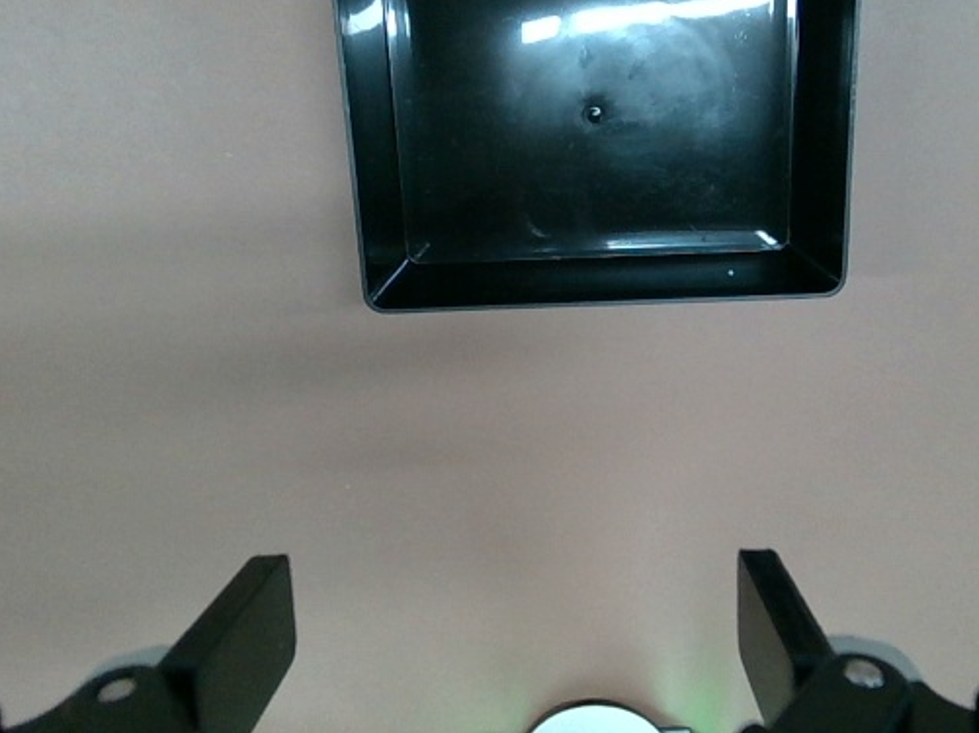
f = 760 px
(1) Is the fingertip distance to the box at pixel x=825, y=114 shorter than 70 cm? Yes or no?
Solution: yes
